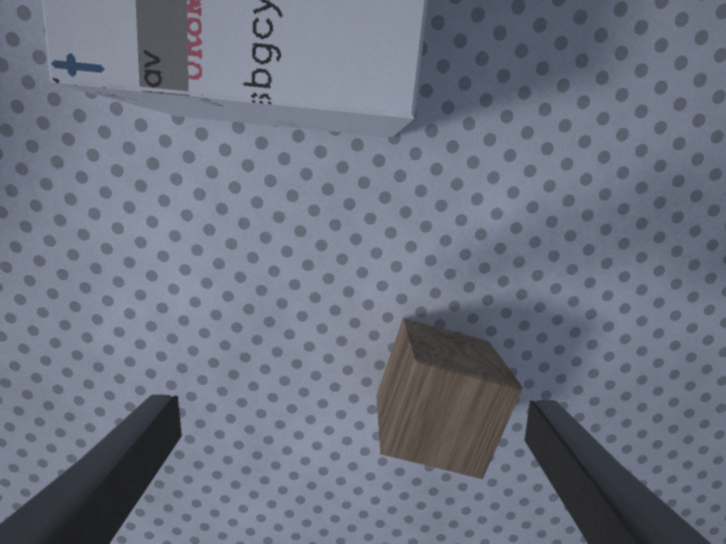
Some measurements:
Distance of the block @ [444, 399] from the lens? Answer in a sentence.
That's 0.125 m.

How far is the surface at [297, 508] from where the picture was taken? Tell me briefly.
About 0.179 m.

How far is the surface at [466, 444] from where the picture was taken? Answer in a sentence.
It's roughly 0.129 m from the lens.

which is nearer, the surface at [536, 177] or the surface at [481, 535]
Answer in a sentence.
The surface at [536, 177] sits closer.

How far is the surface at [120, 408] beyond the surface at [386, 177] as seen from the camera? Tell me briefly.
By about 0.023 m.

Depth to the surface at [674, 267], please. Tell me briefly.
Looks like 0.152 m.

